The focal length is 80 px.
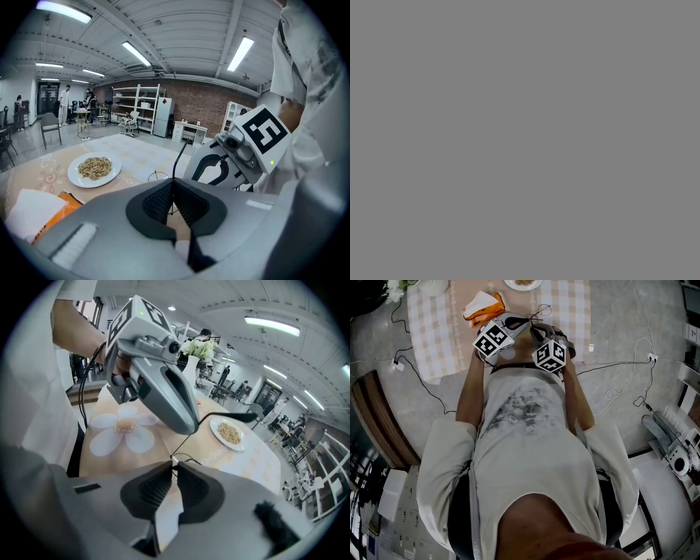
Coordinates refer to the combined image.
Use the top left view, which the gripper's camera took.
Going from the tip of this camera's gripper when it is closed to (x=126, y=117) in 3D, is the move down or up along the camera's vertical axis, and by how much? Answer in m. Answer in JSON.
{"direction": "up", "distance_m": 0.714}

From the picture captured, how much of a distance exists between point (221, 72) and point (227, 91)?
801 millimetres

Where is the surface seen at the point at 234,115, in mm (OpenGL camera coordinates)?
(2346, 815, -2566)

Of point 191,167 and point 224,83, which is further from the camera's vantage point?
point 224,83

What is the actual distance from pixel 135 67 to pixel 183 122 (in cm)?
310.7

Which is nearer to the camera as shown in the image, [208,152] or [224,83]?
[208,152]

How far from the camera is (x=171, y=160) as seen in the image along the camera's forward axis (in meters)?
0.312

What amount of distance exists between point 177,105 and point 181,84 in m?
0.908

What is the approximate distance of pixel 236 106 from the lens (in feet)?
8.039

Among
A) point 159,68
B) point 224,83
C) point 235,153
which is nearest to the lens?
point 235,153

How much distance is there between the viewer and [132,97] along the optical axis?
320.8 centimetres

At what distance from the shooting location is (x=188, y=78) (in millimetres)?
2758

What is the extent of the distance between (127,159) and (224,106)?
11.725ft

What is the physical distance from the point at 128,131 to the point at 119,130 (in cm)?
65.8

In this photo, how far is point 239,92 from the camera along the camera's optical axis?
2.438 metres

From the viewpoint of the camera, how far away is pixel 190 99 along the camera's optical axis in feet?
10.207

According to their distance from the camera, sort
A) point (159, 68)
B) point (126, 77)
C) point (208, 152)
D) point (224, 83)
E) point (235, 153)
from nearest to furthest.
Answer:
point (235, 153), point (208, 152), point (224, 83), point (159, 68), point (126, 77)

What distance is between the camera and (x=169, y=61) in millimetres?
2316

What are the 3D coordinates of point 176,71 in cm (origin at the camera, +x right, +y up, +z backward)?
(20.9, 282.5, -293.3)

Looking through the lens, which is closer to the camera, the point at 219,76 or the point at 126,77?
the point at 219,76

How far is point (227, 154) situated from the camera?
0.123m

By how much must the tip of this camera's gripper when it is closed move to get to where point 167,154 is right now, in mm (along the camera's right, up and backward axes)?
(-25, -23, -238)

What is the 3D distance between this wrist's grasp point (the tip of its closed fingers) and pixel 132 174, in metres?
0.154

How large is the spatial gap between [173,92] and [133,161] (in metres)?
3.575

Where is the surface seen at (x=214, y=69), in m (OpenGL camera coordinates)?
(1.464, 2.351, -2.136)

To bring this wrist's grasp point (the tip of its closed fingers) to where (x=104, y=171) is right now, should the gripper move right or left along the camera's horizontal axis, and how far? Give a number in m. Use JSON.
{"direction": "left", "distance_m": 0.177}

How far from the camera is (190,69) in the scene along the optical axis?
2.600 metres
